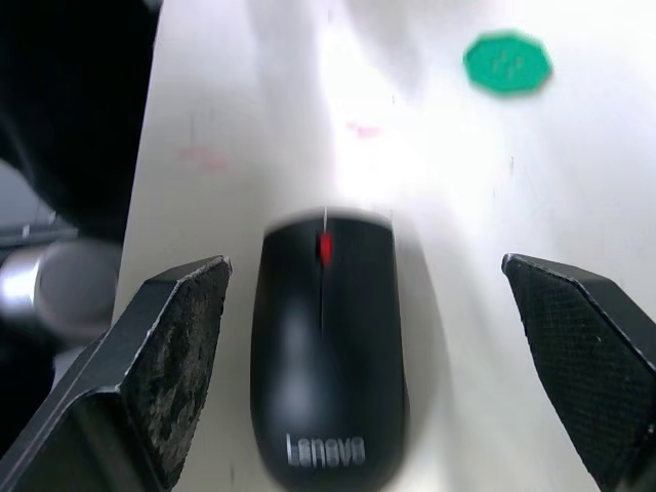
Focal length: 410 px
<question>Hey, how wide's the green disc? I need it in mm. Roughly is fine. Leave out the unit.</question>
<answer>43</answer>
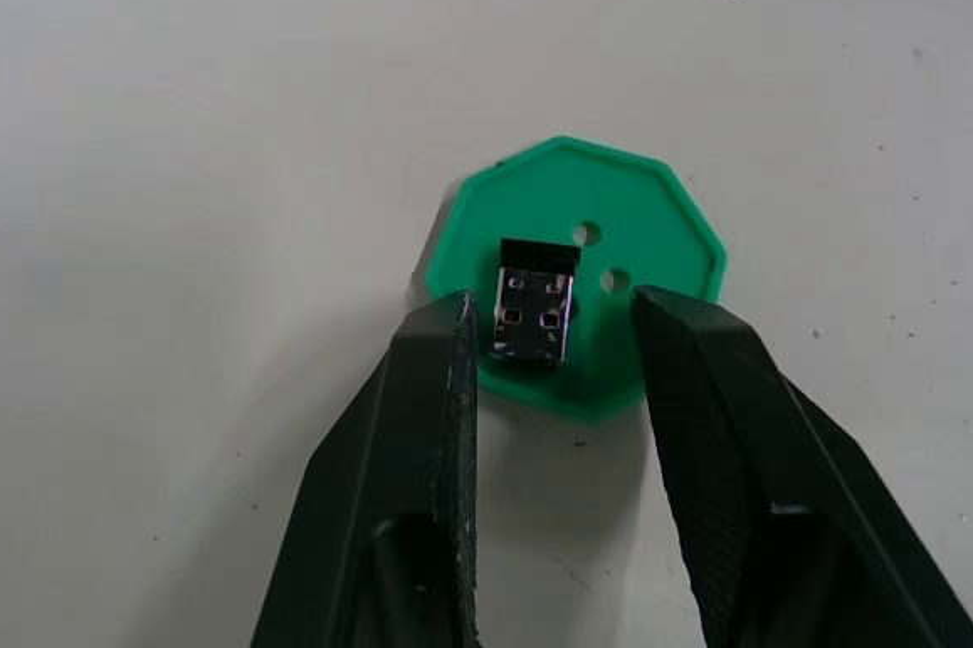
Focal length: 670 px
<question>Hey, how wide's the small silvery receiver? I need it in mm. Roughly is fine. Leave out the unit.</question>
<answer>11</answer>
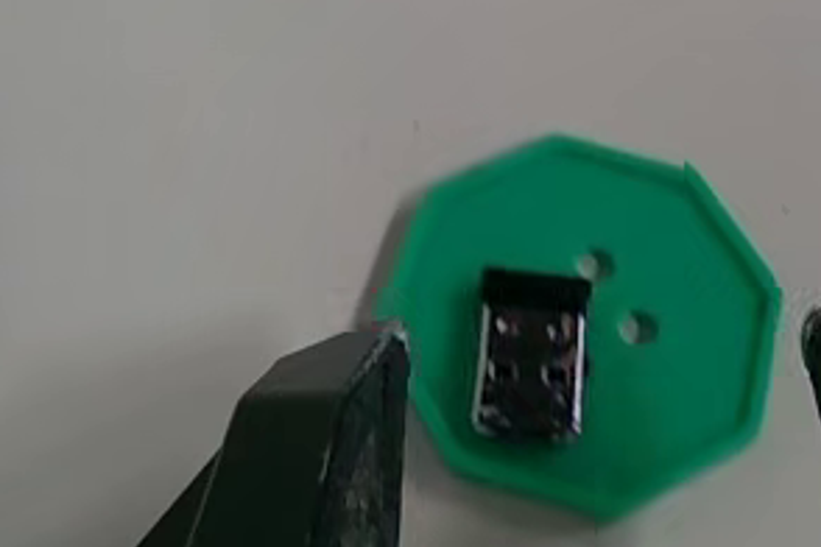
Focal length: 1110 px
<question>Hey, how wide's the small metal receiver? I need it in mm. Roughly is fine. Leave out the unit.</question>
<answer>12</answer>
